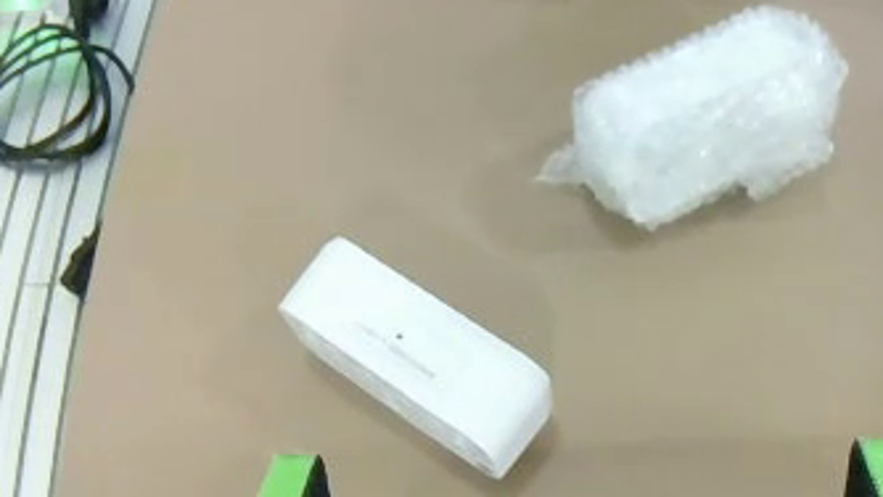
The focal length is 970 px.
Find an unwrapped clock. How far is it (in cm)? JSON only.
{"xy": [419, 358], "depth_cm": 43.8}
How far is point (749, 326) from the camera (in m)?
0.528
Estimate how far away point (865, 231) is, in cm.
56.1
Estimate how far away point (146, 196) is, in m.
0.566
